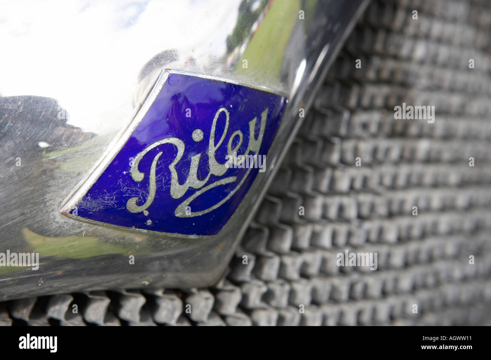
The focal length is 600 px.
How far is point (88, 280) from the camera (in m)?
0.15
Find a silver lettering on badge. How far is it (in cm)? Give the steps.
Position in the image: (194, 167)
Opposite edges: (126, 206), (265, 124)
Size in pixels = √((265 - 126)² + (206 - 124)²) = 161 px
Actual size ≈ 4.0 cm
Distance from the camera = focal length × actual size / size in pixels = 600 × 4.0 / 161 = 14.9 cm
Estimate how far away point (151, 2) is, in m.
0.14
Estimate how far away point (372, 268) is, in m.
0.22
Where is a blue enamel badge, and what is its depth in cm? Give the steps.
Position in the image: (183, 158)
Opposite edges: (91, 221), (275, 94)
Size in pixels = √((275 - 91)² + (221 - 94)²) = 224 px
Actual size ≈ 5.5 cm
Distance from the camera = focal length × actual size / size in pixels = 600 × 5.5 / 224 = 14.7 cm
